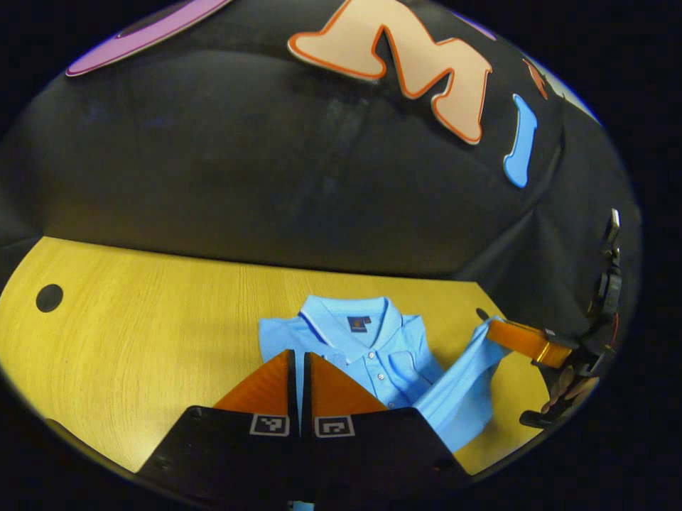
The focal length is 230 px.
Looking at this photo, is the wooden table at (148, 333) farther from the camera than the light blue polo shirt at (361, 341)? no
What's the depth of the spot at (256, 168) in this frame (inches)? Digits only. 8.4
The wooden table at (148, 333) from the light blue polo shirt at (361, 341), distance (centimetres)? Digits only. 25.7
